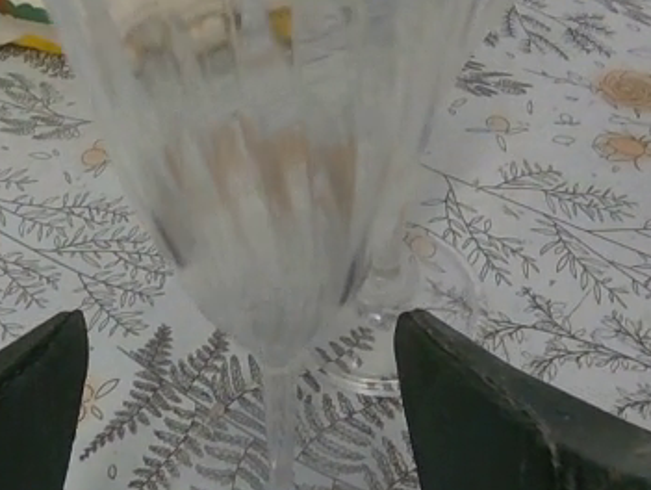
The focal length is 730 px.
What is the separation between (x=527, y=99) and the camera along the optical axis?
310 mm

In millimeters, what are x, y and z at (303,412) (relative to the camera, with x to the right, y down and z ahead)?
(-7, 48, 210)

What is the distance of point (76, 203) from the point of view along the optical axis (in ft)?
0.848

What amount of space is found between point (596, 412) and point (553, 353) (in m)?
0.135

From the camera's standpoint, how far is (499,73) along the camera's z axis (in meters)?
0.321

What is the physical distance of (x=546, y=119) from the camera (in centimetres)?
30.2

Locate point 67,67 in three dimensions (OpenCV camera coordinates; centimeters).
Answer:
(-11.4, -7.9, 31.1)

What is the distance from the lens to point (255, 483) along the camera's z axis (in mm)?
195

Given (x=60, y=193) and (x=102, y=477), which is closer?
(x=102, y=477)

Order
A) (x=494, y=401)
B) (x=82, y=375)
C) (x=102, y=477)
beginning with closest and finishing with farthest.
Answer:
(x=494, y=401)
(x=82, y=375)
(x=102, y=477)

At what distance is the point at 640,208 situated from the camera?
271mm

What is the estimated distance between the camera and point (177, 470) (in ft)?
0.643

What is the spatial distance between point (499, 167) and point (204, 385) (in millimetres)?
140

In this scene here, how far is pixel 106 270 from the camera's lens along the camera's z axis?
0.239 meters

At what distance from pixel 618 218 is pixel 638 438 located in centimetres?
19.4

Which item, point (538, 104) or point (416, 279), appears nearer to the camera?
point (416, 279)

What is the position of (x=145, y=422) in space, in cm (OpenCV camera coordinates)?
(-5.2, 5.1, 20.4)

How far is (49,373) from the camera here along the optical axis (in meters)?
0.117

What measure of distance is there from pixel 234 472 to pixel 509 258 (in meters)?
0.117

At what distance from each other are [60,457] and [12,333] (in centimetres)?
11.0

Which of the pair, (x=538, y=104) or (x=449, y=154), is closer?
(x=449, y=154)

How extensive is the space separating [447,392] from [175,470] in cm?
10.7

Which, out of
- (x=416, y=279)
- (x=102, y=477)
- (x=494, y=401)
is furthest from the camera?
(x=416, y=279)
